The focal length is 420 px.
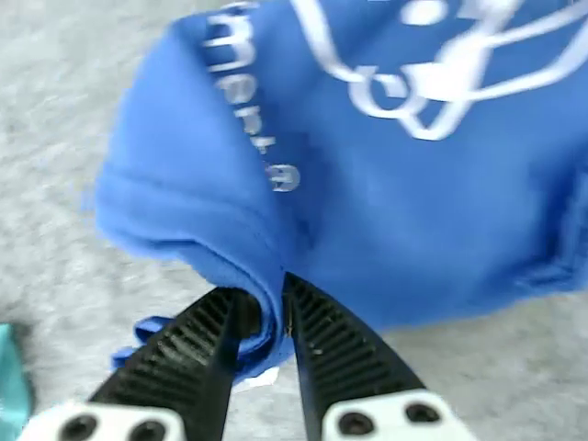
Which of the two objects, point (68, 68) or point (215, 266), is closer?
point (215, 266)

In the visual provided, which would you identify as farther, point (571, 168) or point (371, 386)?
point (571, 168)

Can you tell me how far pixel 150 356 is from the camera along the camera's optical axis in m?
0.09

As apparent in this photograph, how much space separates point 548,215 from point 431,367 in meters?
0.10

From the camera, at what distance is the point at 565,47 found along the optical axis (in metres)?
0.14

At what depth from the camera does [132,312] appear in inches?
8.38

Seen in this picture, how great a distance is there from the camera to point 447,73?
15.0 cm

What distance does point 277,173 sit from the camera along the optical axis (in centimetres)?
16.0

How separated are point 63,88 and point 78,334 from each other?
0.399 ft

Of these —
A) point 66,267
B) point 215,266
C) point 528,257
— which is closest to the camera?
point 215,266

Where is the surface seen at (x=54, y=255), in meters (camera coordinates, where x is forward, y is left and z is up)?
(0.205, 0.111, -0.019)

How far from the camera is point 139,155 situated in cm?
14.0

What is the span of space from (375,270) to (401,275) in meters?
0.01

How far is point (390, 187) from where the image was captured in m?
0.16

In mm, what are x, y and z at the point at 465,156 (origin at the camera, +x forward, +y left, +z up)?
(155, -68, 22)

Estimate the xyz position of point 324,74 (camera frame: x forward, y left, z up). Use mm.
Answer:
(151, -15, 51)

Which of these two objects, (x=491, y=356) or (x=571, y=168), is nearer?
(x=571, y=168)

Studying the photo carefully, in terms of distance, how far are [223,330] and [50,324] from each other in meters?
0.16

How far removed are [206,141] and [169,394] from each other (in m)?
0.08

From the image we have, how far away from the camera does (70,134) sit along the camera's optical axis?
0.19 metres

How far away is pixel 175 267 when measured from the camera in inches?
8.08

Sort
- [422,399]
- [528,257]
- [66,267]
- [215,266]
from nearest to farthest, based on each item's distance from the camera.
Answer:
[422,399], [215,266], [528,257], [66,267]

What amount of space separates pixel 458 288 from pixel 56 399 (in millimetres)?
213
